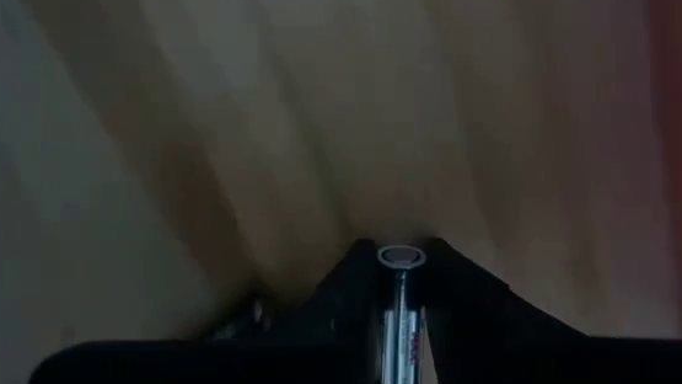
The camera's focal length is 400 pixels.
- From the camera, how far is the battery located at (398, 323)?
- 9.3 cm
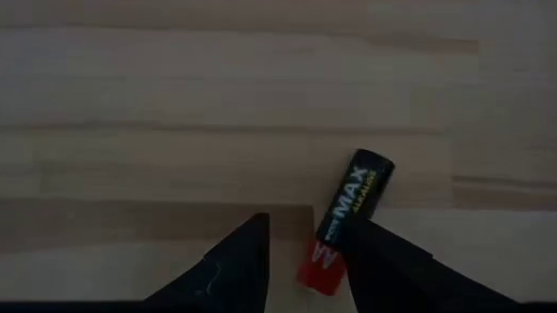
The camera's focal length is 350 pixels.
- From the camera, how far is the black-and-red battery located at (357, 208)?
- 11.1 cm
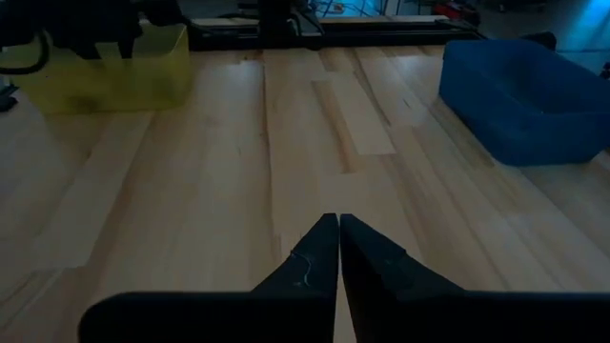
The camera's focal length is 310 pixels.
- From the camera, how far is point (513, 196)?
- 28.4 cm
